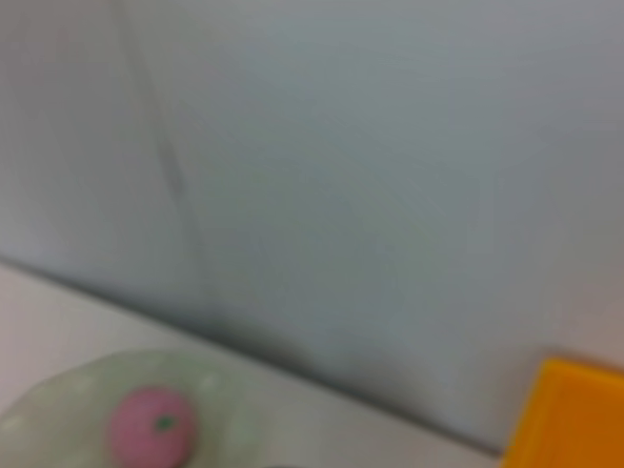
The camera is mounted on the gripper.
depth check: the spot at pixel <476, 289> vs the spot at pixel <545, 161>, which is farther
the spot at pixel <476, 289>
Range to the spot at pixel <511, 54>?
32.0 cm
Out of the spot at pixel <532, 168> and the spot at pixel <309, 355>, which one is the farther away?
the spot at pixel <309, 355>
How far does the camera sit from the spot at pixel <444, 252>?
41.4 cm
depth of the spot at pixel <429, 297>
44.3 cm
